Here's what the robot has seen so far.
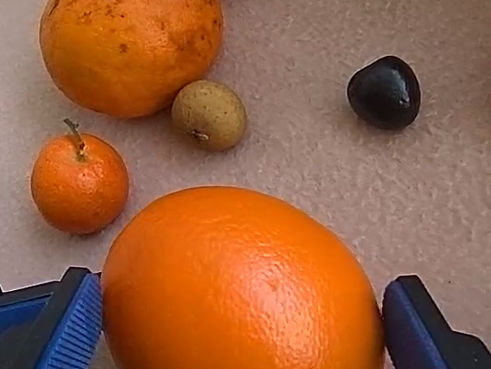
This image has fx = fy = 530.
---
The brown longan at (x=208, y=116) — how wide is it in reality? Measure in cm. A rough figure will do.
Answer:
~3 cm
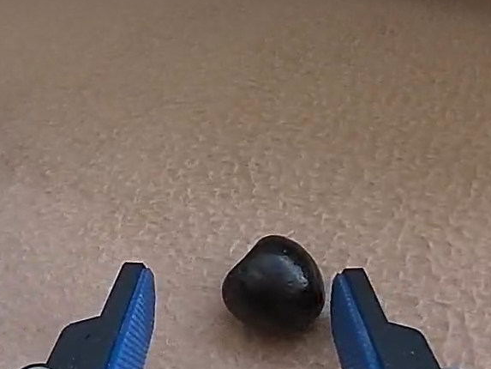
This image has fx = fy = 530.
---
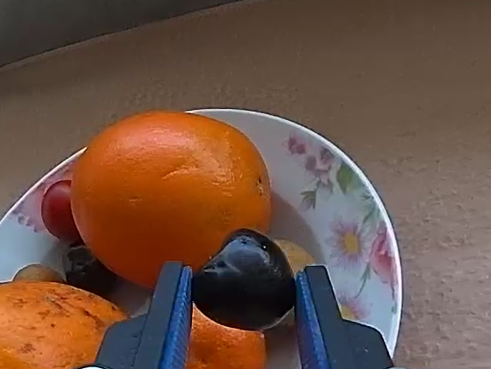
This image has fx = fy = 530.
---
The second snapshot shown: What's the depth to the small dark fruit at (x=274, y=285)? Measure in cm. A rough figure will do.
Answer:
~12 cm
